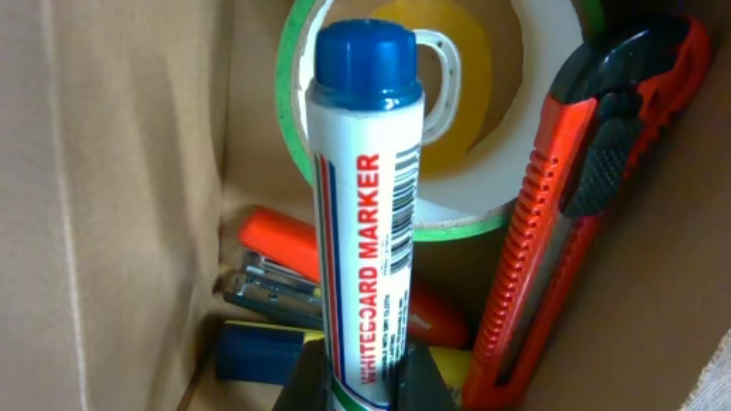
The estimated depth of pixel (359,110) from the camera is 5.8 cm.
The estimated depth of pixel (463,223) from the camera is 13.6 cm.
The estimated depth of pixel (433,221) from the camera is 13.6 cm.
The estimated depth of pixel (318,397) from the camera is 6.9 cm.
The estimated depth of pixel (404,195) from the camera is 6.6 cm.
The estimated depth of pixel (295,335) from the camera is 18.1 cm.
